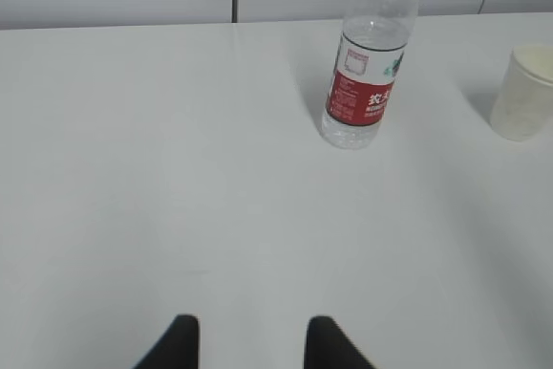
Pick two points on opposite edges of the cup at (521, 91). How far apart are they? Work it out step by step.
Actual span ≈ 10.2 cm
Opposite edges: (521, 46), (521, 141)
Span in the image = 141 − 46 = 95 px
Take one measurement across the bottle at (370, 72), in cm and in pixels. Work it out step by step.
Actual span ≈ 5.8 cm
Opposite edges: (335, 65), (395, 77)
Span in the image = √((395 − 335)² + (77 − 65)²) = 61 px
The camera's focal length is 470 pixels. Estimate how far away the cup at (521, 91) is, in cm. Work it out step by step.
Distance = focal length × actual span / span in the image = 470 × 10.2 / 95 = 50.5 cm
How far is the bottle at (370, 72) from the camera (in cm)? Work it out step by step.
Distance = focal length × actual span / span in the image = 470 × 5.8 / 61 = 44.7 cm
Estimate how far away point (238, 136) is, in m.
0.514
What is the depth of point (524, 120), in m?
0.511
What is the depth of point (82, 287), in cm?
37.9
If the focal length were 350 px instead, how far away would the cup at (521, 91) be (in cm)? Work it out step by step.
Distance = focal length × actual span / span in the image = 350 × 10.2 / 95 = 37.6 cm
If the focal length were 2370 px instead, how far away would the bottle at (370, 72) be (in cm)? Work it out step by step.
Distance = focal length × actual span / span in the image = 2370 × 5.8 / 61 = 225.3 cm
